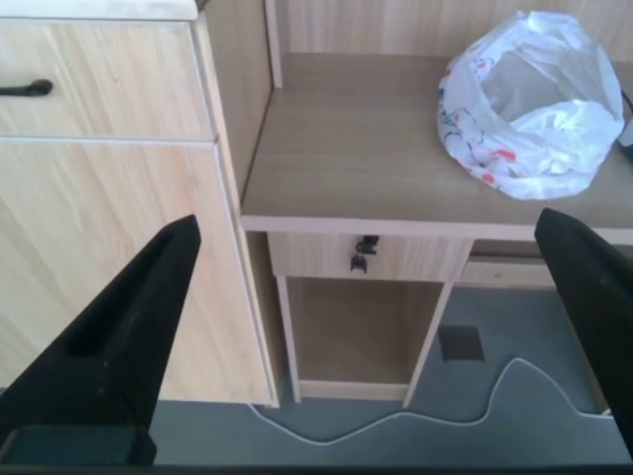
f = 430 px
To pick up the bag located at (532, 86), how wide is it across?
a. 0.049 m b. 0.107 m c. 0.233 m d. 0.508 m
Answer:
c. 0.233 m
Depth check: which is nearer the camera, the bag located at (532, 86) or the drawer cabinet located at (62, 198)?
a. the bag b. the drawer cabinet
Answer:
b. the drawer cabinet
